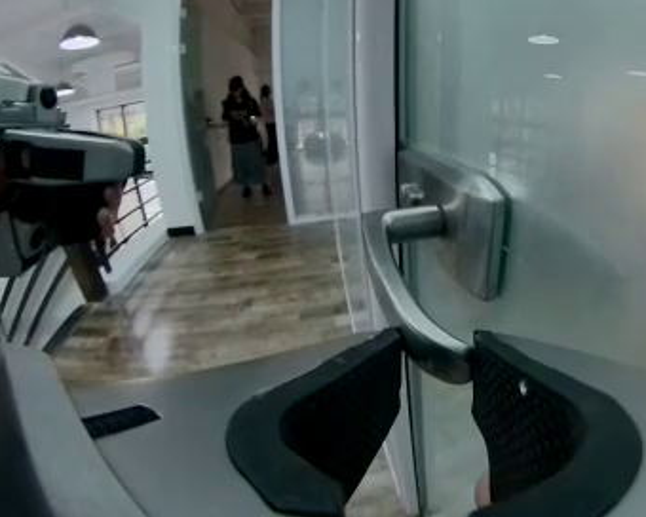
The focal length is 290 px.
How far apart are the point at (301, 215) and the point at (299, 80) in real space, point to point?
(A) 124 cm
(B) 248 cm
A
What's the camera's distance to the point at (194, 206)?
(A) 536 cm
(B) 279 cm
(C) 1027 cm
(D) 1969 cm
B
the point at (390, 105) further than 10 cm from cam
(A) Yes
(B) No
A
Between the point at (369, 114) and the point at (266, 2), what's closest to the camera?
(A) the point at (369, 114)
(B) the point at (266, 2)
A
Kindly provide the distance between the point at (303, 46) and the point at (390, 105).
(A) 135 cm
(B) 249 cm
B
